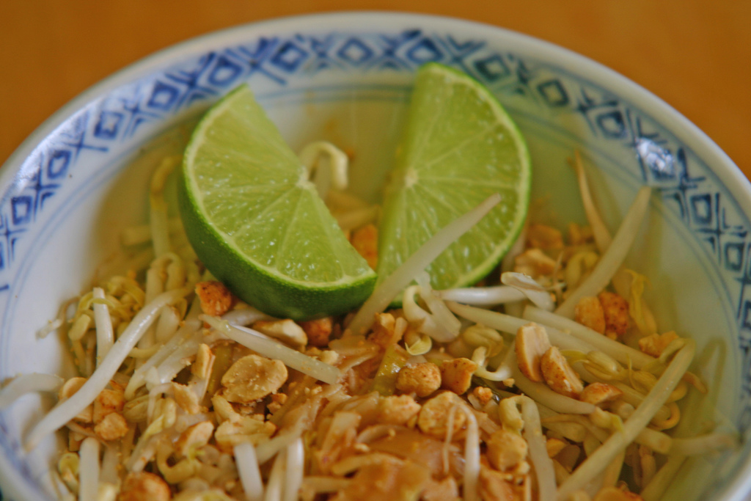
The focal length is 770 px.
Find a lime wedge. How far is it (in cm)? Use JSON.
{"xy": [263, 218], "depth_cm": 16.8}
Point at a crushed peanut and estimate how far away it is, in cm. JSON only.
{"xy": [253, 378], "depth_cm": 15.2}
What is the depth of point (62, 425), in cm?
14.8
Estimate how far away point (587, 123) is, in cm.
17.8
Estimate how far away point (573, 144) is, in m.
0.182
